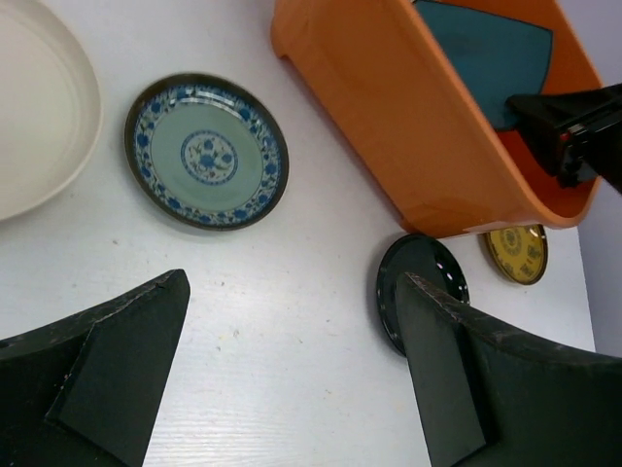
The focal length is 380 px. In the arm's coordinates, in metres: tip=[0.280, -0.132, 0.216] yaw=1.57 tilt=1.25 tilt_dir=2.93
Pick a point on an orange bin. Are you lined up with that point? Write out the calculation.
Orange bin: at (457, 177)
Spot straight below the gripper: (167, 318)
Error right in the image ≈ 0.218 m
Error up in the image ≈ 0.132 m
Image right, in the arm's axes = (cos(yaw), sin(yaw)) = (cos(1.57), sin(1.57)) = (0.001, 1.000)
Image up, in the arm's axes = (-sin(yaw), cos(yaw)) = (-1.000, 0.001)
Move = error right × image right + error up × image up = 0.218 × (0.001, 1.000) + 0.132 × (-1.000, 0.001) = (-0.132, 0.218) m
Goal = tip + move = (0.280, -0.132) + (-0.132, 0.218) = (0.148, 0.086) m
Distance to move = √((-0.132)² + 0.218²) = 0.255 m
Lined up (within 0.02 m)? 0.255 ≥ 0.02, so no
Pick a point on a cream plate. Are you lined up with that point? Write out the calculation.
Cream plate: at (51, 109)
Spot straight below the gripper: (167, 318)
Error right in the image ≈ -0.108 m
Error up in the image ≈ 0.154 m
Image right, in the arm's axes = (cos(yaw), sin(yaw)) = (cos(1.57), sin(1.57)) = (0.001, 1.000)
Image up, in the arm's axes = (-sin(yaw), cos(yaw)) = (-1.000, 0.001)
Move = error right × image right + error up × image up = -0.108 × (0.001, 1.000) + 0.154 × (-1.000, 0.001) = (-0.154, -0.108) m
Goal = tip + move = (0.280, -0.132) + (-0.154, -0.108) = (0.126, -0.240) m
Distance to move = √((-0.154)² + (-0.108)²) = 0.188 m
Lined up (within 0.02 m)? 0.188 ≥ 0.02, so no
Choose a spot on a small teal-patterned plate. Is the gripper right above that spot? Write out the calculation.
Small teal-patterned plate: at (206, 150)
Spot straight below the gripper: (167, 318)
Error right in the image ≈ 0.016 m
Error up in the image ≈ 0.153 m
Image right, in the arm's axes = (cos(yaw), sin(yaw)) = (cos(1.57), sin(1.57)) = (0.001, 1.000)
Image up, in the arm's axes = (-sin(yaw), cos(yaw)) = (-1.000, 0.001)
Move = error right × image right + error up × image up = 0.016 × (0.001, 1.000) + 0.153 × (-1.000, 0.001) = (-0.153, 0.016) m
Goal = tip + move = (0.280, -0.132) + (-0.153, 0.016) = (0.127, -0.116) m
Distance to move = √((-0.153)² + 0.016²) = 0.154 m
Lined up (within 0.02 m)? 0.154 ≥ 0.02, so no
